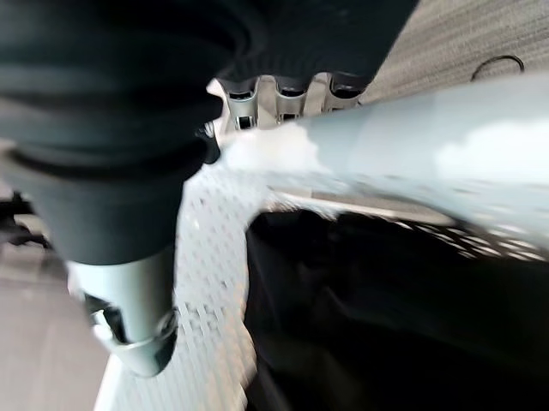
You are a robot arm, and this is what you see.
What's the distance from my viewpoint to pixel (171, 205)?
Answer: 64mm.
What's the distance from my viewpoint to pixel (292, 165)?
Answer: 125mm.
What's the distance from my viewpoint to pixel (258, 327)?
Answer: 208mm.
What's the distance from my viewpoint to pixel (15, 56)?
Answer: 32mm.
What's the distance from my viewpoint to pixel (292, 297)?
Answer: 198mm.
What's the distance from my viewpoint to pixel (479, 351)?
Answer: 132mm.
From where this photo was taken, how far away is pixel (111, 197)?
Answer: 49mm.
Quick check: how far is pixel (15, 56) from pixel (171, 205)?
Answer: 37mm.
